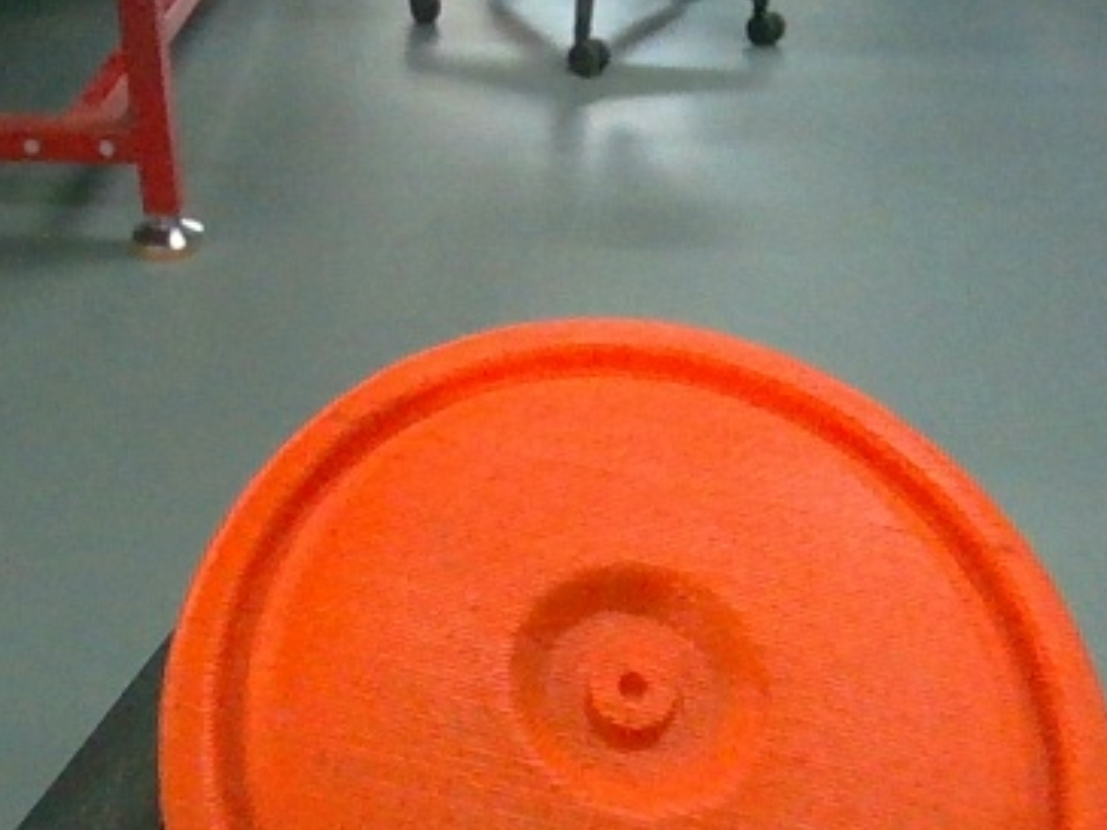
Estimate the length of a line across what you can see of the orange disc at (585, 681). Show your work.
Physical span ≈ 4.9 cm
Edge pixels: (168, 681), (1096, 681)
Span in the image = 1096 - 168 = 928 px
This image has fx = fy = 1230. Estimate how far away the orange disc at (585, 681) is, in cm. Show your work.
Distance = focal length × physical span / span in the image = 1230 × 4.9 / 928 = 6.5 cm
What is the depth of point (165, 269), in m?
1.36
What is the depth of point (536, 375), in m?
0.07
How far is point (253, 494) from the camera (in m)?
0.07
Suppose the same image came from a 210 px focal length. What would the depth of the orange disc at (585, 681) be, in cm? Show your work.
Distance = focal length × physical span / span in the image = 210 × 4.9 / 928 = 1.1 cm
